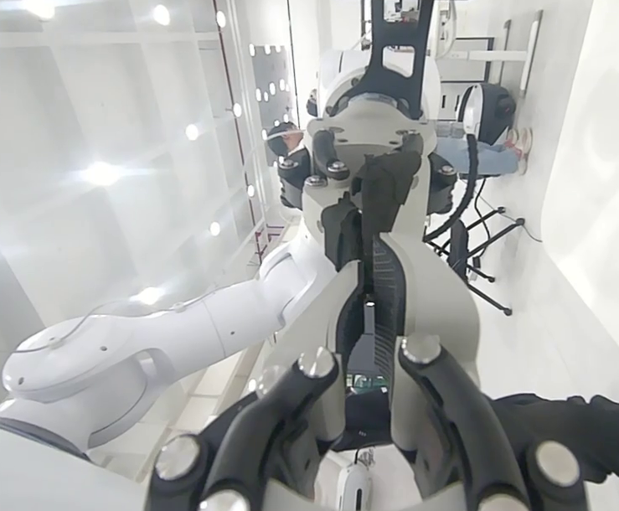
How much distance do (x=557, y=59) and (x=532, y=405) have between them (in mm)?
2014

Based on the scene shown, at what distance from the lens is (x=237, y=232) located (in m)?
6.86

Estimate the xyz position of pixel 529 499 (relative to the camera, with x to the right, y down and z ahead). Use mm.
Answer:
(39, 43, 60)

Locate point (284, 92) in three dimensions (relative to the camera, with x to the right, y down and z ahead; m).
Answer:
(-0.369, -2.852, 6.690)

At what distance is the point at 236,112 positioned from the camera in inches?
265.12

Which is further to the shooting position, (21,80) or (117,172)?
(117,172)

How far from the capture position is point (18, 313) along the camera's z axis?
13.468 ft

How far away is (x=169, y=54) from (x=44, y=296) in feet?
11.53

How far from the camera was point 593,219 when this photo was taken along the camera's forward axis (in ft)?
1.08

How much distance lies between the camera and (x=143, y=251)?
5.28m

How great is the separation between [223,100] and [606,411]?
6.88m

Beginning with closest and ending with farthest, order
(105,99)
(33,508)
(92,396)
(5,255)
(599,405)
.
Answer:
1. (33,508)
2. (92,396)
3. (599,405)
4. (5,255)
5. (105,99)

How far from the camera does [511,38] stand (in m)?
2.61

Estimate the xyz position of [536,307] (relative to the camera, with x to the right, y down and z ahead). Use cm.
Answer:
(137.9, 31.1, 205.2)

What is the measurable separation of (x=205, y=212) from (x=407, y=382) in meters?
6.30

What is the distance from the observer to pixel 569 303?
1.66 m

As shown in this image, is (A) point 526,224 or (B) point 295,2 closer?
(A) point 526,224

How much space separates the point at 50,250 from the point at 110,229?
2.256 feet

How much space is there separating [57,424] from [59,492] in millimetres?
129

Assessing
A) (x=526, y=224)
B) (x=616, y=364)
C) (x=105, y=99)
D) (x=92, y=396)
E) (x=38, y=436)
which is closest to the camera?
(x=38, y=436)

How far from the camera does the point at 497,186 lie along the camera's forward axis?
2.90m

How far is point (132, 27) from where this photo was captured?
521.0 cm

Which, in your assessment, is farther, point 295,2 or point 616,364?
point 295,2
